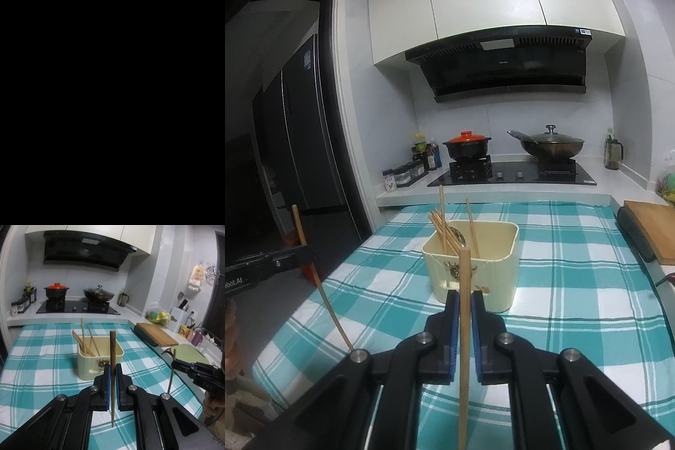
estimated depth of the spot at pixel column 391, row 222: 83 cm
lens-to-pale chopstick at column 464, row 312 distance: 11 cm
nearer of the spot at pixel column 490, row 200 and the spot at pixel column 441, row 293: The spot at pixel column 441, row 293
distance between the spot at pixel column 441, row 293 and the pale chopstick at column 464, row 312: 30 cm
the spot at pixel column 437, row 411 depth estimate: 21 cm
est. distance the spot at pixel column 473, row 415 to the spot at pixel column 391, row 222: 73 cm
